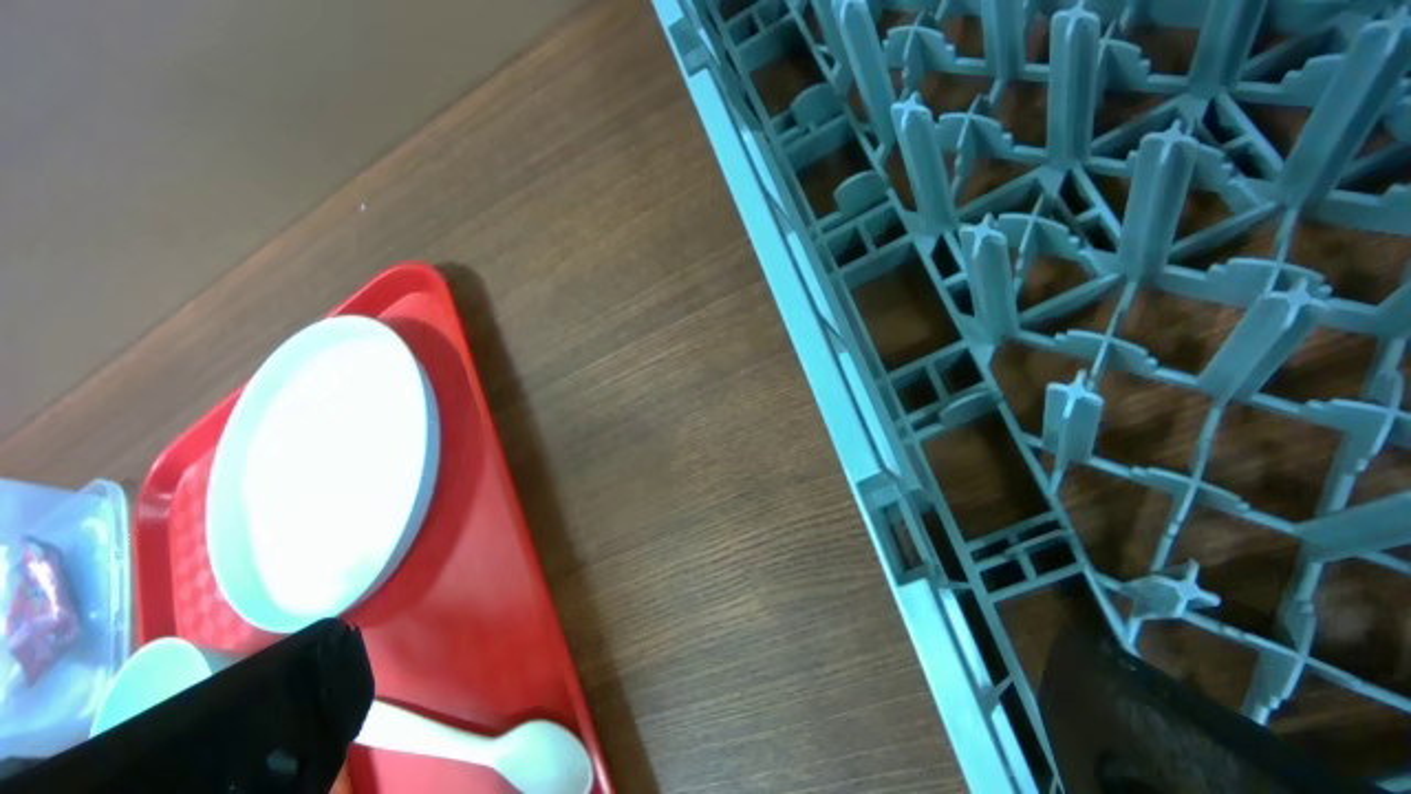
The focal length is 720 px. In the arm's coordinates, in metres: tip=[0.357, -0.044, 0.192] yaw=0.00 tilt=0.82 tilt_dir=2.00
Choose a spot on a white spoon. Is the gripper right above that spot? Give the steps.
White spoon: pixel (536, 757)
Where the gripper would land: (917, 633)
Gap right in the image ≈ -0.163 m
Gap up in the image ≈ -0.054 m
Image right, in the arm's axes = (cos(yaw), sin(yaw)) = (cos(0.00), sin(0.00)) = (1.000, 0.000)
Image up, in the arm's axes = (-sin(yaw), cos(yaw)) = (0.000, 1.000)
Move = gap right × image right + gap up × image up = -0.163 × (1.000, 0.000) + (-0.054) × (0.000, 1.000) = (-0.163, -0.054) m
Goal = tip + move = (0.357, -0.044) + (-0.163, -0.054) = (0.194, -0.098) m
Distance to move = √((-0.163)² + (-0.054)²) = 0.172 m
Lined up (within 0.02 m)? 0.172 ≥ 0.02, so no
